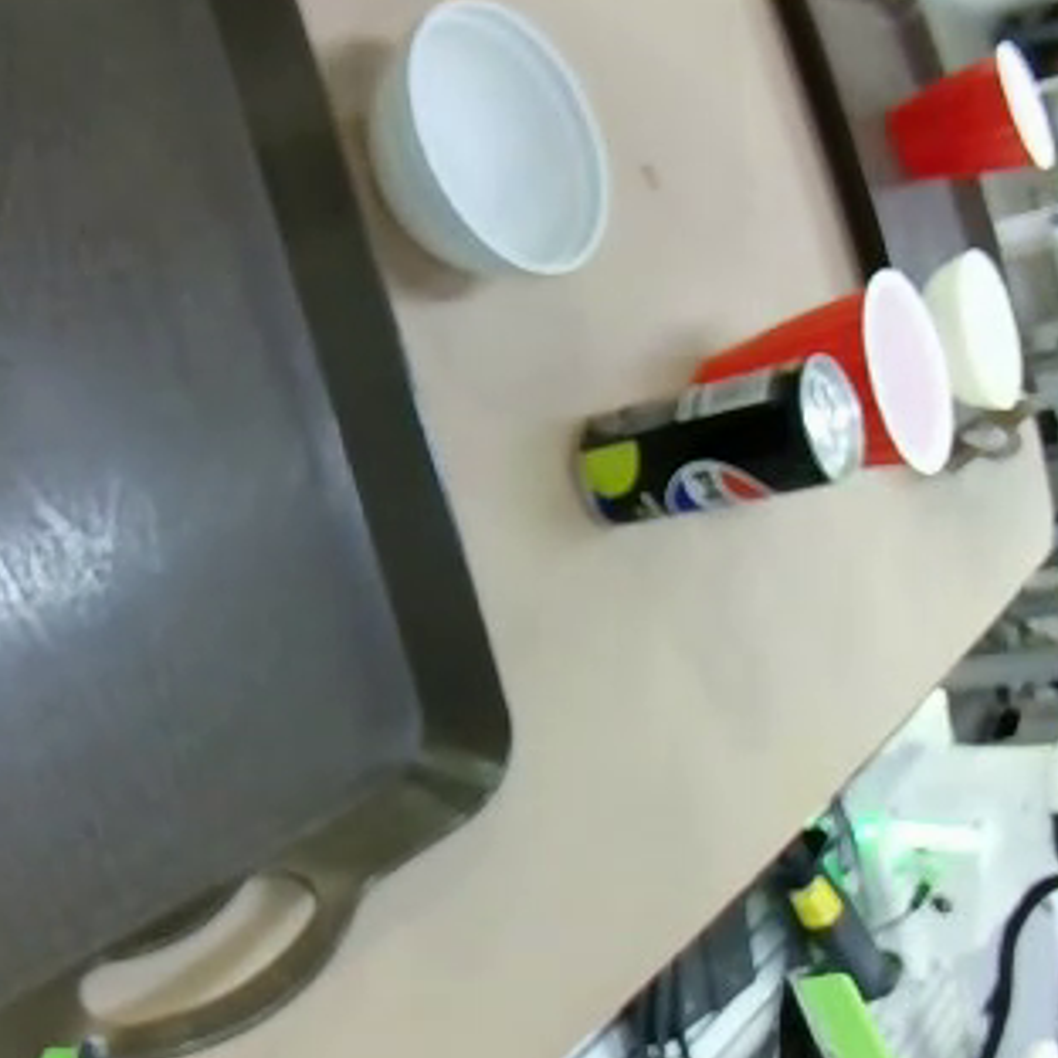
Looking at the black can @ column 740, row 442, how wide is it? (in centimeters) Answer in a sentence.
The black can @ column 740, row 442 is approximately 4.8 cm in width.
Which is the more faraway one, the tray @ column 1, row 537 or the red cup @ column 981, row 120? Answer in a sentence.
Of the tray @ column 1, row 537 and the red cup @ column 981, row 120, the one farther from the camera is the red cup.
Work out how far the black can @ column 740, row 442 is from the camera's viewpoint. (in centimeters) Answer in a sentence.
The black can @ column 740, row 442 has a depth from the camera of 46.8 cm.
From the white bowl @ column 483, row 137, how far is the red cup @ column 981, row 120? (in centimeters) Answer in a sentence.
Taking depth into account, the white bowl @ column 483, row 137 and the red cup @ column 981, row 120 are 51.8 cm apart.
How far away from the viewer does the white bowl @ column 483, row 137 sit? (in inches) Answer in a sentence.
The white bowl @ column 483, row 137 sits 19.6 in from the camera.
